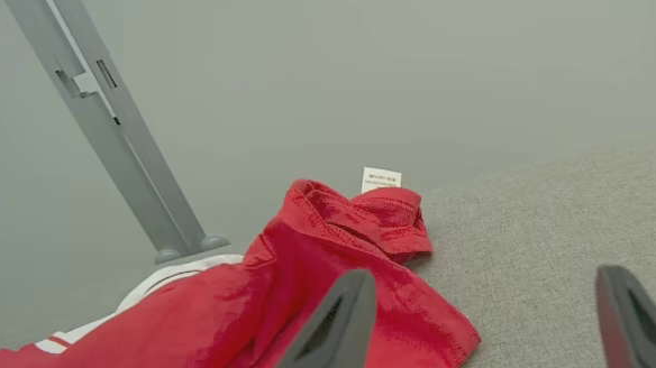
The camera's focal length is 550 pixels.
Q: What distance separates the garment at (x=196, y=355) from the camera? (Unit: cm) Reply in plain English.
A: In camera coordinates, the garment at (x=196, y=355) has a depth of 29.4 cm.
Q: Give the depth of point (x=592, y=67) relative to the camera. (Unit: cm) Reply in plain English.
A: In camera coordinates, point (x=592, y=67) has a depth of 75.3 cm.
Q: Point (x=311, y=290) or point (x=131, y=256): which one is nearer the camera? Reply in plain English.
A: Comparing how far point (x=311, y=290) and point (x=131, y=256) are from the camera, the nearer is point (x=311, y=290).
Q: Straight-line distance, point (x=334, y=340) to the garment at (x=196, y=355)? (Unit: cm) Reply in plain English.
A: The vector from point (x=334, y=340) to the garment at (x=196, y=355) has a length of 22.4 cm.
Q: closer one? point (x=334, y=340) / point (x=477, y=65)
Reply in plain English.
A: Checking point (x=334, y=340) against point (x=477, y=65), the one with less depth is point (x=334, y=340).
Q: the depth at point (x=334, y=168)? (Unit: cm) Reply in plain English.
A: The distance from the camera to point (x=334, y=168) comes out to 82.5 cm.
Q: How much distance separates the camera from point (x=575, y=19)? (Unit: cm) Reply in plain English.
A: Point (x=575, y=19) is at a depth of 73.1 cm.
Q: Point (x=311, y=290) from point (x=477, y=65), distance? (Unit: cm) Reply in plain English.
A: The actual distance between point (x=311, y=290) and point (x=477, y=65) is close to 54.1 cm.
